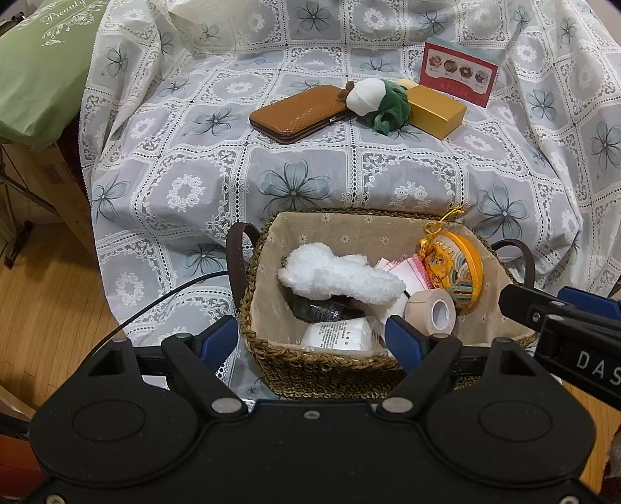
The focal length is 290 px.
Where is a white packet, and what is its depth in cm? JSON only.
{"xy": [342, 335], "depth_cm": 22.9}
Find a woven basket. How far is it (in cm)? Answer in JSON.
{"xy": [311, 372], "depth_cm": 16.8}
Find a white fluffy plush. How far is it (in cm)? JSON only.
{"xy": [334, 273], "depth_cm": 24.0}
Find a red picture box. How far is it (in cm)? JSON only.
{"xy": [458, 74], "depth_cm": 39.7}
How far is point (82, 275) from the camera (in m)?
0.86
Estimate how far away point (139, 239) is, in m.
0.32
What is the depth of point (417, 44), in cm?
45.7
